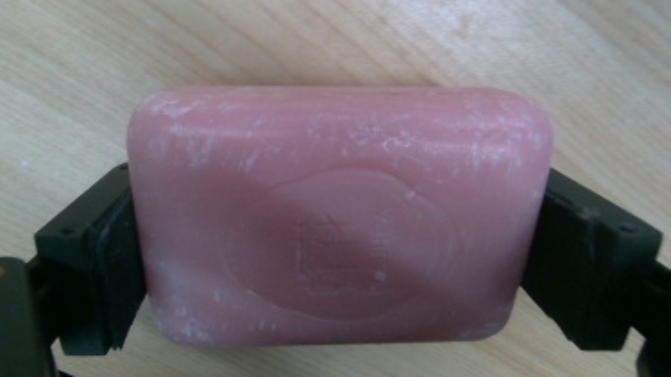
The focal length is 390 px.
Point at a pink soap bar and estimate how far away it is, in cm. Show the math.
Pixel: (339, 202)
Edge pixels: (138, 217), (535, 217)
Apparent size = 535 − 138 = 397 px
Actual size ≈ 7.1 cm
Depth = focal length × actual size ÷ apparent size = 390 × 7.1 ÷ 397 = 7.0 cm
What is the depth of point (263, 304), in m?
0.071
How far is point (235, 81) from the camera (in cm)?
9.7
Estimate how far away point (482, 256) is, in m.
0.070
